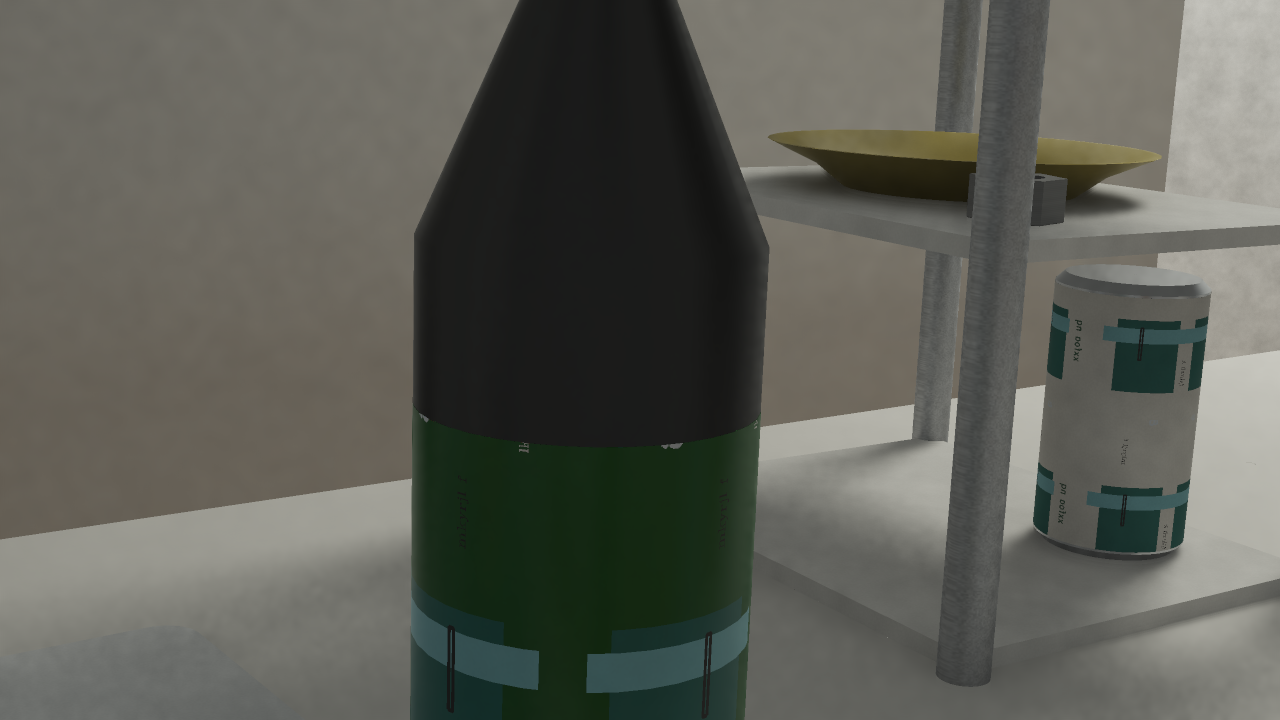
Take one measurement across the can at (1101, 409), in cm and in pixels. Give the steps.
Real span ~ 6.4 cm
Edge pixels: (1044, 403), (1196, 420)
Span in the image = sqrt((1196 - 1044)**2 + (420 - 403)**2) = 153 px
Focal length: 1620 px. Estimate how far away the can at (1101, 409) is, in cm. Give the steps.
Depth = focal length * real span / span in the image = 1620 * 6.4 / 153 = 67.8 cm
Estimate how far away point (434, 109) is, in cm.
103.9
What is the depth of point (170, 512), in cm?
98.9
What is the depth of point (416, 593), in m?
0.350
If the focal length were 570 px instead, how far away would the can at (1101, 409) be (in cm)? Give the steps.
Depth = focal length * real span / span in the image = 570 * 6.4 / 153 = 23.8 cm
